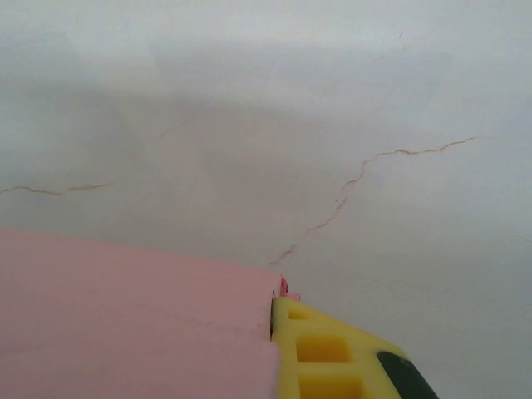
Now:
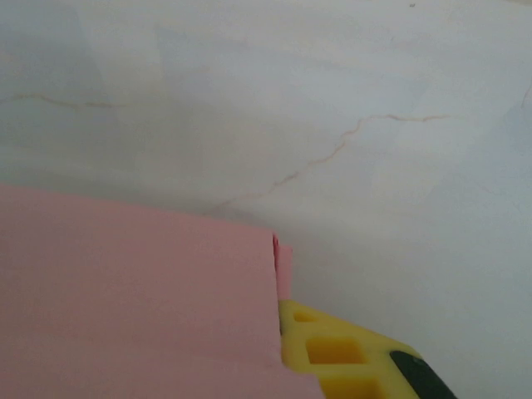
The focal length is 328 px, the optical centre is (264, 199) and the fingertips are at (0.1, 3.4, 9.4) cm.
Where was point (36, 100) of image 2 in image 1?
[21, 192]
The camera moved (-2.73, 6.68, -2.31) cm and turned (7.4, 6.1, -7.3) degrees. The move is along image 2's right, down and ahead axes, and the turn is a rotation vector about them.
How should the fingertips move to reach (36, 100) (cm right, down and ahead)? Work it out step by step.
In image 1: (21, 192)
Lens distortion: small
Corrected for the turn = (21, 192) rotated by (-7.4, -6.1, 7.3) degrees = (-37, 200)
Parallax in y = 200 − 100 = 100 px
Pixels from centre = 200 − 199 = 1 px
Depth = (focal length × move down − pixels from centre × move ahead) / parallax = (328 × 6.68 − 1 × (-2.31)) / 100 = (2191.04 − (-2.31)) / 100 = 2193.35 / 100 = 21.9 cm
Right of the camera ≈ -15.4 cm
Down from the camera ≈ -6.7 cm
Offset = (right, down, depth) − fingertips = (-15.4, -6.7, 21.9) − (0.1, 3.4, 9.4) = (-15.5, -10.1, 12.5) cm
Is that point where the fingertips would close? no
